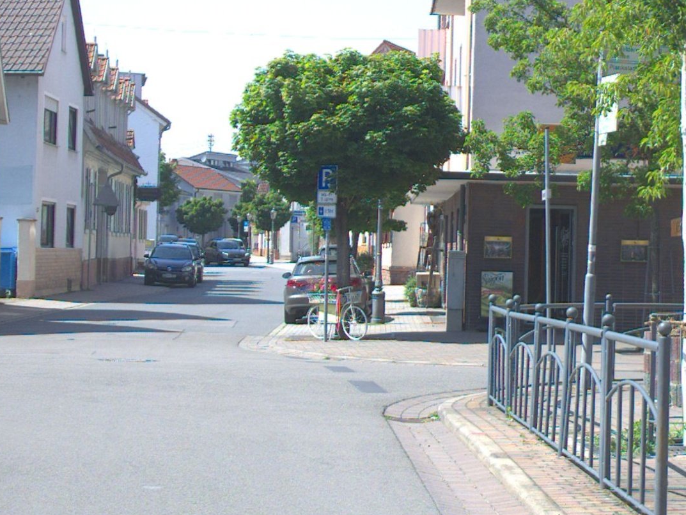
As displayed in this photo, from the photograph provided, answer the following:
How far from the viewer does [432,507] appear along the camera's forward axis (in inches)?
487

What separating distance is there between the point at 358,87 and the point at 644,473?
24156 mm

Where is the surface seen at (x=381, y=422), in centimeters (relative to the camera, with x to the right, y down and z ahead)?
(35, 146, 1957)

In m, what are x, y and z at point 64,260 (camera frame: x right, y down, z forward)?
(-7.49, 0.09, 58.87)

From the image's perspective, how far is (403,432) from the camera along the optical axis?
1825cm

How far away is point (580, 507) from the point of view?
12036 mm

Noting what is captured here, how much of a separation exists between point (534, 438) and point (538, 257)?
2398 cm

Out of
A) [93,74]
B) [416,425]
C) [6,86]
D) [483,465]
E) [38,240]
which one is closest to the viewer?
[483,465]

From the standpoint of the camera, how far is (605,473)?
13.4m

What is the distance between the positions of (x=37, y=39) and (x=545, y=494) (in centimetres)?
4723

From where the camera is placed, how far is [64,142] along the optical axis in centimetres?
5826

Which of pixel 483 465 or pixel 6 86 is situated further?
pixel 6 86

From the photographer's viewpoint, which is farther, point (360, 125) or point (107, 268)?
point (107, 268)

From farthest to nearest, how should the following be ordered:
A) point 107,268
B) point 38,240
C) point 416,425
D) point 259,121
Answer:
1. point 107,268
2. point 38,240
3. point 259,121
4. point 416,425

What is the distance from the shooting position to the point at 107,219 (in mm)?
68652

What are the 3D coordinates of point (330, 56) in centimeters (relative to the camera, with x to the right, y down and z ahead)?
(-22, -353, 3872)

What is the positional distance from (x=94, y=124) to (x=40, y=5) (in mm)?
5819

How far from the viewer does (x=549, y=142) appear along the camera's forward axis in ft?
112

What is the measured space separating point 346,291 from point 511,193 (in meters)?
4.00

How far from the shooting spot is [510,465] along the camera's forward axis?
48.6ft

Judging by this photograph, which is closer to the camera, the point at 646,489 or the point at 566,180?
the point at 646,489

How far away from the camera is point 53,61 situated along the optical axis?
57170mm

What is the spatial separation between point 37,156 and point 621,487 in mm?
46041
